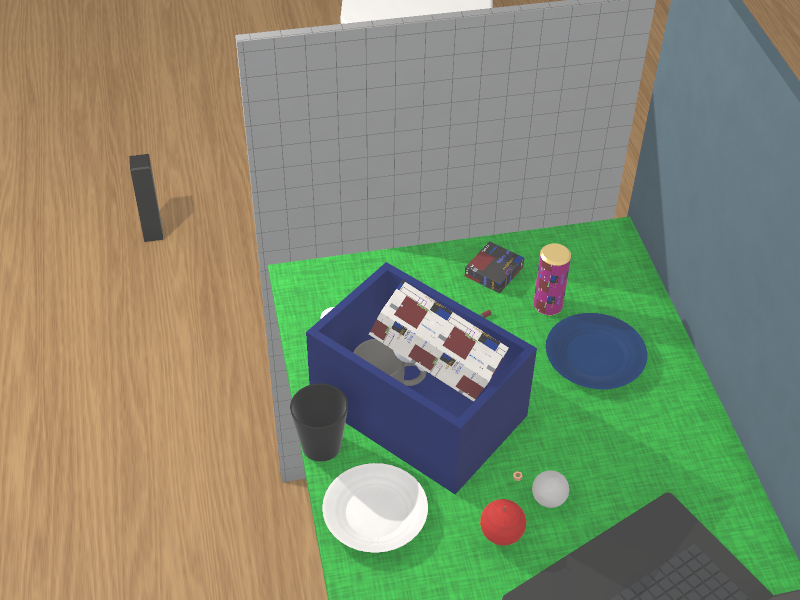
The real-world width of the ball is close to 0.2 ft.
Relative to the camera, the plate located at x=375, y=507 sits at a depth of 6.1 ft.
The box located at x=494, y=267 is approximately 0.3 ft in width.
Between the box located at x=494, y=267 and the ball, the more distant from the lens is the box.
